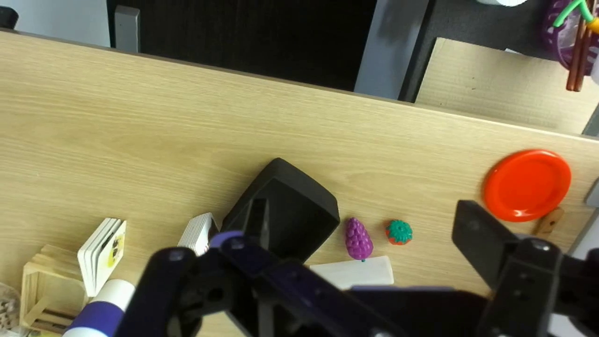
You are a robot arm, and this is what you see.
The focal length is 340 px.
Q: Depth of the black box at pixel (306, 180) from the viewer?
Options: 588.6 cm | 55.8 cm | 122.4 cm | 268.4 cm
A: 55.8 cm
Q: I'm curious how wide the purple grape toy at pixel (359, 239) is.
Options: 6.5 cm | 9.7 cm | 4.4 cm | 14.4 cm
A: 4.4 cm
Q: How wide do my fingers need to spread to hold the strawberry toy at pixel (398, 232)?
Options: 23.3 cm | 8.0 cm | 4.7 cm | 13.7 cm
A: 4.7 cm
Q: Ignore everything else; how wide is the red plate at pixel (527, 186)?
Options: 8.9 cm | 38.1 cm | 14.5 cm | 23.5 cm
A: 14.5 cm
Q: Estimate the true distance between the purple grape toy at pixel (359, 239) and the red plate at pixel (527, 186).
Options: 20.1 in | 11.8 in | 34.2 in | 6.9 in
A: 11.8 in
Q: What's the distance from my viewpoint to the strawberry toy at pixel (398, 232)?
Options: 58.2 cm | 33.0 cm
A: 58.2 cm
